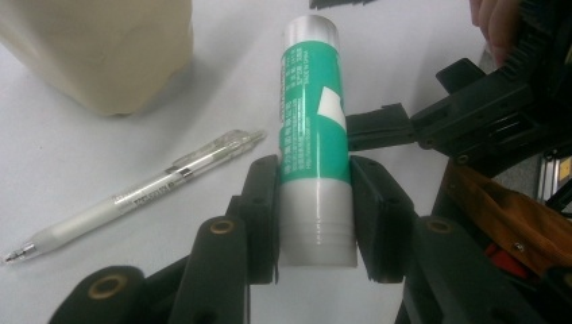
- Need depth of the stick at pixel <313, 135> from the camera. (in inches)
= 3.5
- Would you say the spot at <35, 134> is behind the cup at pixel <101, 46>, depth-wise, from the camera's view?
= yes
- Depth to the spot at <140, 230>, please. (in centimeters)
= 16.4
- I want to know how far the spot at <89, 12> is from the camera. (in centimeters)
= 10.8
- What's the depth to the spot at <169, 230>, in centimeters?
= 16.8
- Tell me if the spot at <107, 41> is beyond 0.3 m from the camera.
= no
